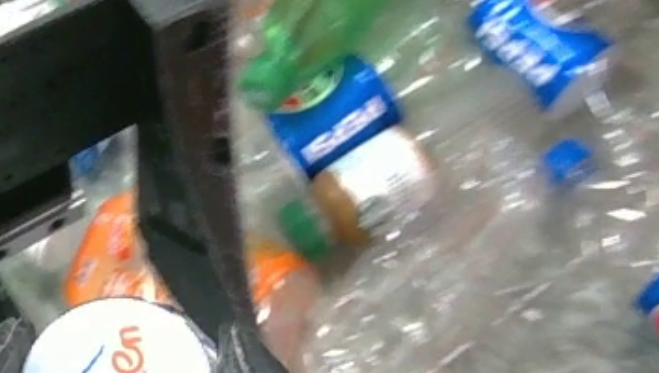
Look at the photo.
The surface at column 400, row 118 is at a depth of 532 mm.
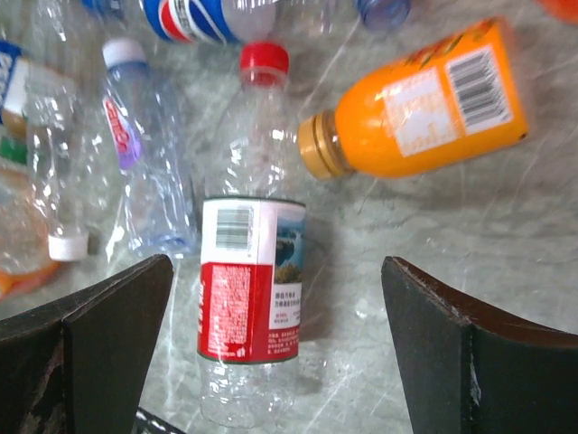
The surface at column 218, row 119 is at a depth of 308 mm.
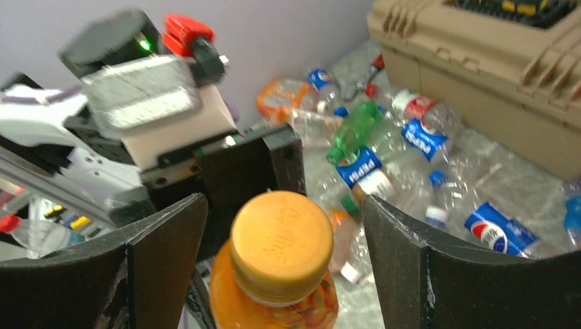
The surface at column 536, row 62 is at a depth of 363 mm.
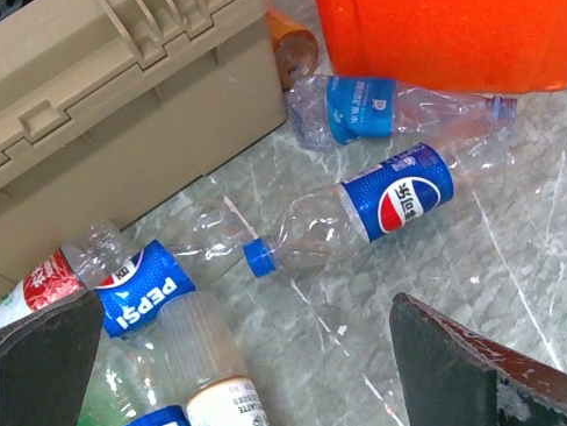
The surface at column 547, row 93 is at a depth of 473 mm.
